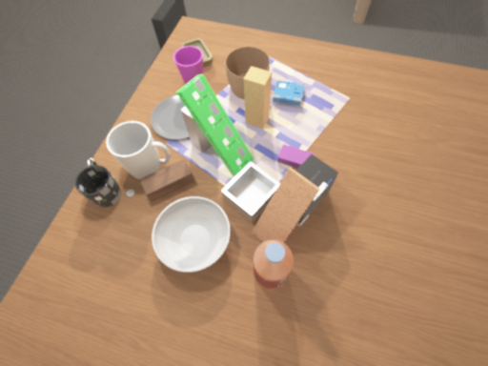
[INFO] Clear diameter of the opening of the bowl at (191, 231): 0.148 m
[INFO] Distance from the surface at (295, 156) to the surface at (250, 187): 0.129 m
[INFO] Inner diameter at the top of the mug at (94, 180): 0.066 m
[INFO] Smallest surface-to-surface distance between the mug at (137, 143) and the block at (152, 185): 0.009 m
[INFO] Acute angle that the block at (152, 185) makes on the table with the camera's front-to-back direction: 65°
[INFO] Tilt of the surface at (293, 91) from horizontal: 1°
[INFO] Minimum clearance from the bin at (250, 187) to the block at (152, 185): 0.081 m
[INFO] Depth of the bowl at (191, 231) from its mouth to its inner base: 0.045 m
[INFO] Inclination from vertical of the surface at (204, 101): 37°
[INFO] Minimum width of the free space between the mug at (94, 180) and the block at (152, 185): 0.051 m
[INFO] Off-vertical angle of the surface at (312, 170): 90°
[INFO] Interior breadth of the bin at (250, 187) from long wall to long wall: 0.073 m
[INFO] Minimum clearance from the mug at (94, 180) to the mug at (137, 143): 0.027 m
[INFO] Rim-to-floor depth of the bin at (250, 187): 0.038 m
